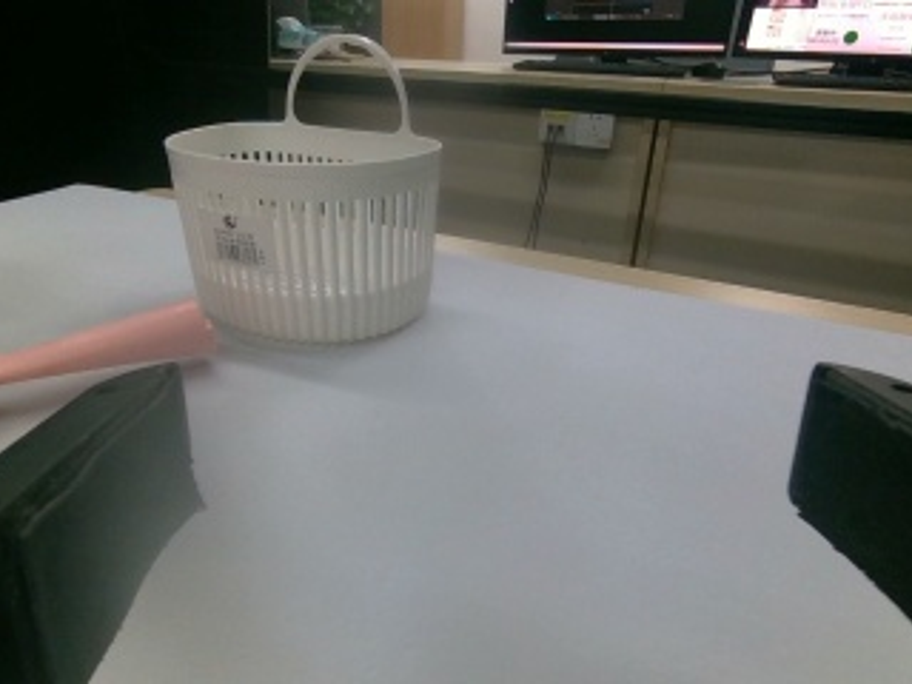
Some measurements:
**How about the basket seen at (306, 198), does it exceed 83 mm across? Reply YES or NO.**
YES

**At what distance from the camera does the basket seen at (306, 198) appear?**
Approximately 30 cm

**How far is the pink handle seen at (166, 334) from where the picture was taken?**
Approximately 30 cm

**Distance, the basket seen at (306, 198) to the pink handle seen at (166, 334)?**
Approximately 9 cm

